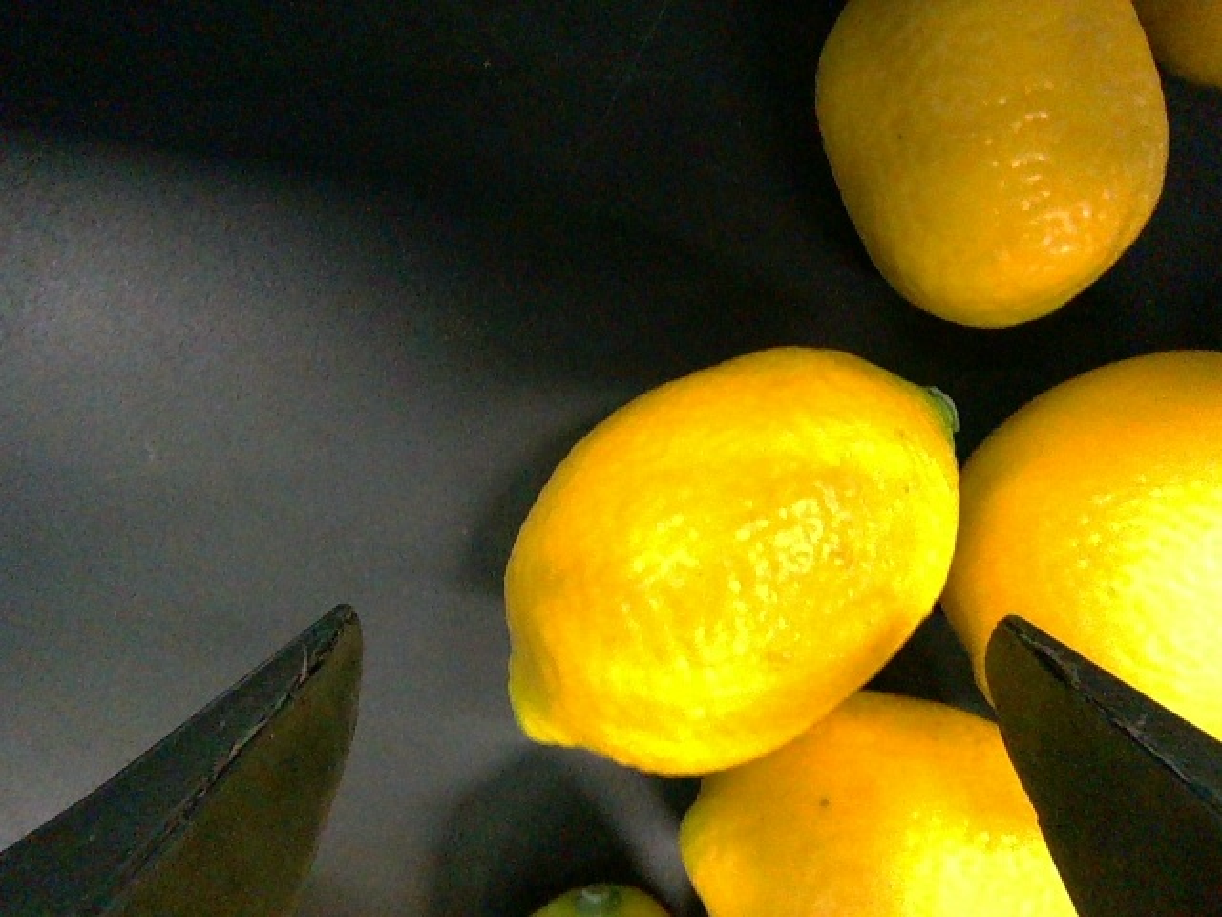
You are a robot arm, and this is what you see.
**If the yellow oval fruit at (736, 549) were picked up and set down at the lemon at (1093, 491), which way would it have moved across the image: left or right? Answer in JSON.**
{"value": "right"}

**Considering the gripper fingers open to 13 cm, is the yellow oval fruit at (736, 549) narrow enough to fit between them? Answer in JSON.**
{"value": true}

